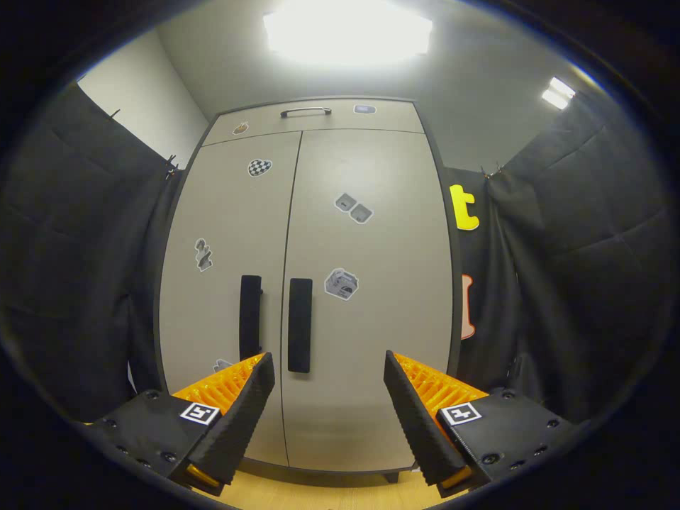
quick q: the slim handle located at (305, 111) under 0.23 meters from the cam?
No

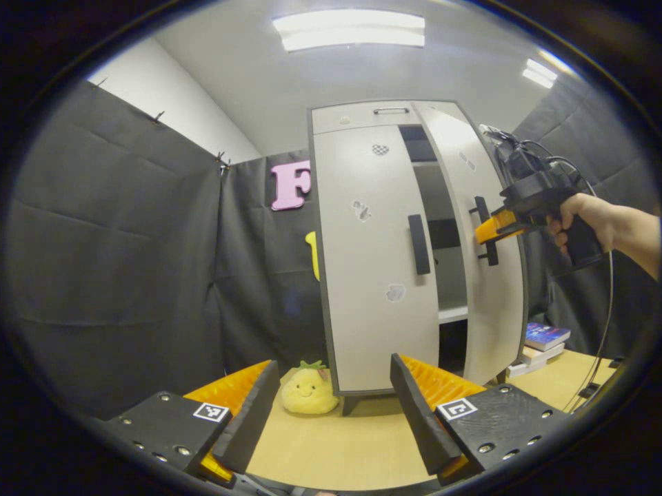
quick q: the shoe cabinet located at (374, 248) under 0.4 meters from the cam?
No

